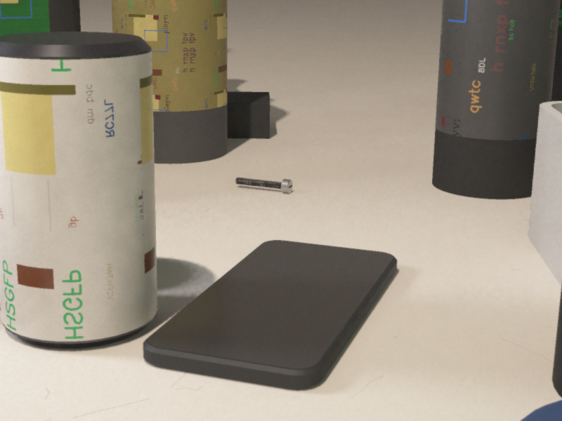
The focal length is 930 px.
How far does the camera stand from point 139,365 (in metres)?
0.364

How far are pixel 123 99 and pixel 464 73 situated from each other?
12.16 inches

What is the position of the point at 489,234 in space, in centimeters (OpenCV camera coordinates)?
(12.1, 1.4, 54.1)

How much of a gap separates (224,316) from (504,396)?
0.119 metres

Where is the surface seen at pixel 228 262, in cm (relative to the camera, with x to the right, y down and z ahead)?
(-2.7, 2.7, 48.6)

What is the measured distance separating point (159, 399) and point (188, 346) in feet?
0.099

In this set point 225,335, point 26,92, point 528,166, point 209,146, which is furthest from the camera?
point 209,146

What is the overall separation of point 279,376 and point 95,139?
0.113 meters

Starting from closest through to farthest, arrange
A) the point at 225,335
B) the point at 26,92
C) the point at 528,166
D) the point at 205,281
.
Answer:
the point at 26,92 < the point at 225,335 < the point at 205,281 < the point at 528,166

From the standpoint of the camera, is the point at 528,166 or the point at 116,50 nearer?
the point at 116,50

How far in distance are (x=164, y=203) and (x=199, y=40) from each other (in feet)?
0.505

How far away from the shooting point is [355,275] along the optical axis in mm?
444

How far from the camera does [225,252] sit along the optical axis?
19.69 inches

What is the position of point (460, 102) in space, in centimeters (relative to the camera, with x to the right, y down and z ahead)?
(11.8, -7.1, 61.1)

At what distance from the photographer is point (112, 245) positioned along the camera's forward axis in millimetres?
368

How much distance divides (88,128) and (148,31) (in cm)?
34.3

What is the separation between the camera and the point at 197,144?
70.7 centimetres

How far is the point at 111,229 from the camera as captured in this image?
0.366 meters

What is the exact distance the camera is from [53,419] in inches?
12.65

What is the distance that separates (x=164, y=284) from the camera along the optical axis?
45.2cm

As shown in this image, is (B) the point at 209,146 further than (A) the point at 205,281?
Yes

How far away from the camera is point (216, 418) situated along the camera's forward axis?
0.323 meters

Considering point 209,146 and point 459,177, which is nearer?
point 459,177
